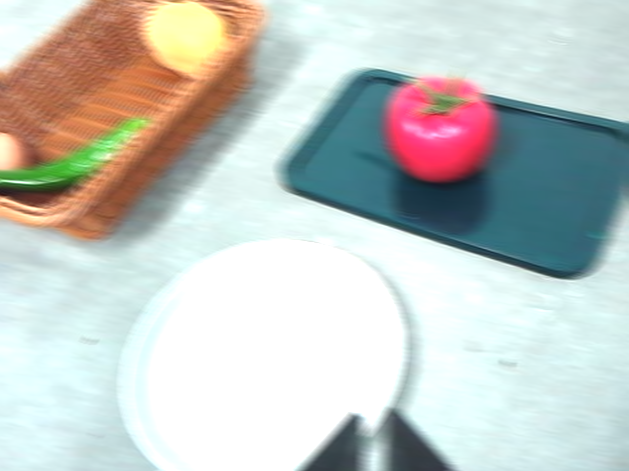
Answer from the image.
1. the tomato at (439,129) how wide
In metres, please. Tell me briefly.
That'd be about 0.082m.
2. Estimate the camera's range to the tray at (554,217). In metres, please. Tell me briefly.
I'd say 0.435m.
